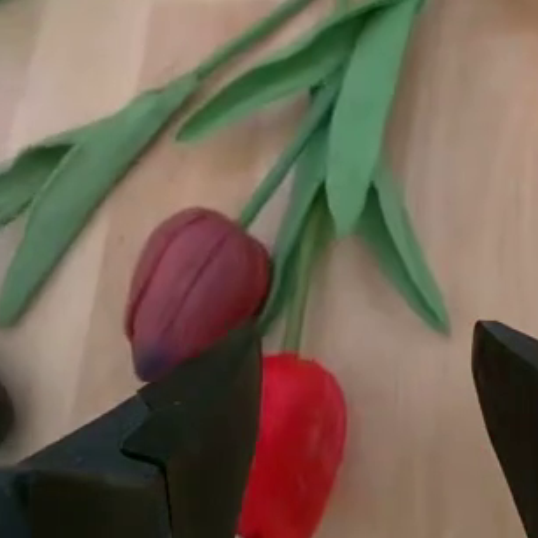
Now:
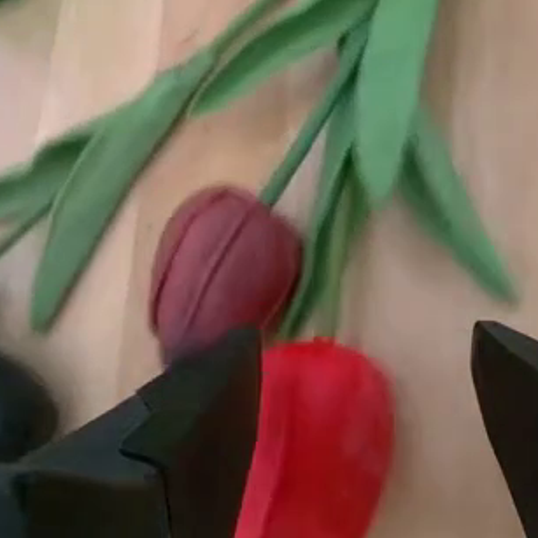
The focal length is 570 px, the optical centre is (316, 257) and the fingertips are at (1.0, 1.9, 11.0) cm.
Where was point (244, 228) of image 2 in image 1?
[222, 246]
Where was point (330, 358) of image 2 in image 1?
[294, 368]
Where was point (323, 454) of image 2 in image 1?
[284, 456]
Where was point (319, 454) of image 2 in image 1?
[281, 457]
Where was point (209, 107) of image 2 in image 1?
[194, 134]
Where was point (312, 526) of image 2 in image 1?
[275, 522]
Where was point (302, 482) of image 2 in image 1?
[262, 481]
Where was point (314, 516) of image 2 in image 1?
[277, 512]
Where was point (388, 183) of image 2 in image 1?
[353, 217]
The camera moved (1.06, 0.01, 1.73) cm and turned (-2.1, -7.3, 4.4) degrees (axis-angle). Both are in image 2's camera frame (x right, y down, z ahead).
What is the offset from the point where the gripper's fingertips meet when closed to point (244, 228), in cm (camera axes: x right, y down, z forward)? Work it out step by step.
In image 1: (222, 246)
Lens distortion: small
Without the rotation = (222, 246) rotated by (2.1, 7.3, -4.4) degrees = (294, 230)
Shift in x = 294 - 244 = 50 px
Pixels from centre = 294 - 316 = -22 px
Depth = (focal length * move right - pixels from centre * move ahead) / shift = (570 * 1.06 - (-22) * 1.73) / 50 = (604.2 - (-38.06)) / 50 = 642.26 / 50 = 12.8 cm
Right of the camera = (x - centre x) * depth / focal length = (244 - 316) * 12.8 / 570 = -1.6 cm
Down from the camera = (y - centre y) * depth / focal length = (228 - 257) * 12.8 / 570 = -0.7 cm
Offset = (right, down, depth) - fingertips = (-1.6, -0.7, 12.8) - (1.0, 1.9, 11.0) = (-2.6, -2.6, 1.8) cm
If I closed now, would that point be between the fingertips? no
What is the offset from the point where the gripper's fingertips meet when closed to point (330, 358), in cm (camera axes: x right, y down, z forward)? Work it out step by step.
In image 1: (294, 368)
Lens distortion: small
Without the rotation = (294, 368) rotated by (2.1, 7.3, -4.4) degrees = (374, 345)
Shift in x = 374 - 330 = 44 px
Pixels from centre = 374 - 316 = 58 px
Depth = (focal length * move right - pixels from centre * move ahead) / shift = (570 * 1.06 - 58 * 1.73) / 44 = (604.2 - 100.34) / 44 = 503.86 / 44 = 11.5 cm
Right of the camera = (x - centre x) * depth / focal length = (330 - 316) * 11.5 / 570 = 0.3 cm
Down from the camera = (y - centre y) * depth / focal length = (358 - 257) * 11.5 / 570 = 2.0 cm
Offset = (right, down, depth) - fingertips = (0.3, 2.0, 11.5) - (1.0, 1.9, 11.0) = (-0.7, 0.1, 0.5) cm
If I closed now, would that point be between the fingertips? yes
